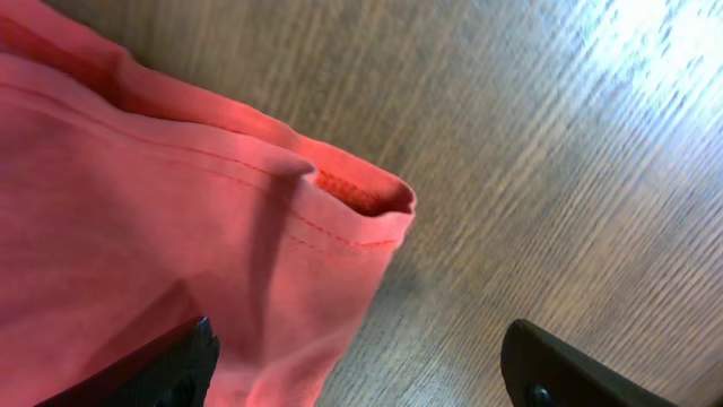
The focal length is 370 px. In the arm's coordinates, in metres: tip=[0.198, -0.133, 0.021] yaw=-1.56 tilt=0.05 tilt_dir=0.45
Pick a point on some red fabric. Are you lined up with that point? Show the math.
Red fabric: pixel (184, 214)
Spot straight below the gripper: (359, 288)
Error right in the image ≈ -0.055 m
Error up in the image ≈ 0.022 m
Image right, in the arm's axes = (cos(yaw), sin(yaw)) = (cos(-1.56), sin(-1.56)) = (0.011, -1.000)
Image up, in the arm's axes = (-sin(yaw), cos(yaw)) = (1.000, 0.011)
Move = error right * image right + error up * image up = -0.055 * (0.011, -1.000) + 0.022 * (1.000, 0.011) = (0.021, 0.055) m
Target = tip + move = (0.198, -0.133) + (0.021, 0.055) = (0.219, -0.078) m
Length of the move = sqrt(0.021^2 + 0.055^2) = 0.059 m
Lined up (within 0.02 m)? 0.059 >= 0.02, so no
